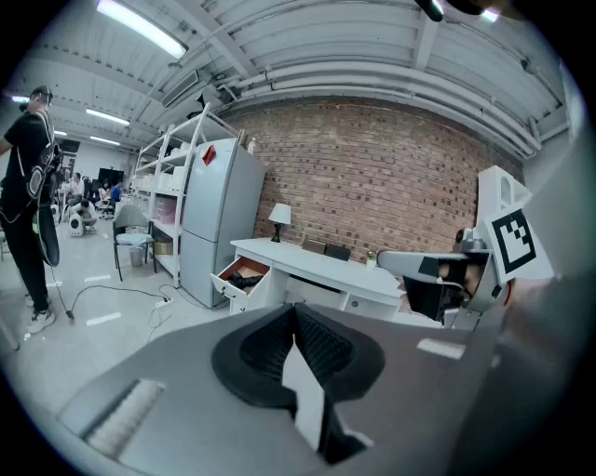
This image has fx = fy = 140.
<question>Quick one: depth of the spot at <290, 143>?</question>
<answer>around 1.4 m</answer>
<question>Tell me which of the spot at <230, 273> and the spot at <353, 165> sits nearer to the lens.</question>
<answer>the spot at <230, 273></answer>
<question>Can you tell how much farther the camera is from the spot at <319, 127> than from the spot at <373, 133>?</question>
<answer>around 0.2 m</answer>
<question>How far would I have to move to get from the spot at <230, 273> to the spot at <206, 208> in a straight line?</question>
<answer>around 0.6 m</answer>
